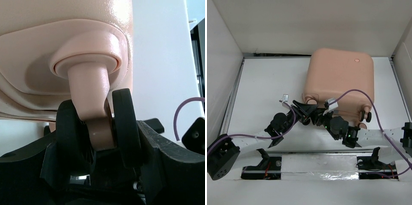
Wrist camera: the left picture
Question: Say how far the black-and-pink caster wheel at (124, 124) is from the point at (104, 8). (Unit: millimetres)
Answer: 60 mm

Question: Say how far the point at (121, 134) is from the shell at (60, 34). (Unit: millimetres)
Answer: 61 mm

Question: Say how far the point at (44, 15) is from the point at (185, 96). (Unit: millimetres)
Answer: 766 mm

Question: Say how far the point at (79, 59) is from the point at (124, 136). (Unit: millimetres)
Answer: 48 mm

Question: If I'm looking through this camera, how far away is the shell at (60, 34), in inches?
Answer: 3 in

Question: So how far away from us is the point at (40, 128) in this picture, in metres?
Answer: 0.42 m

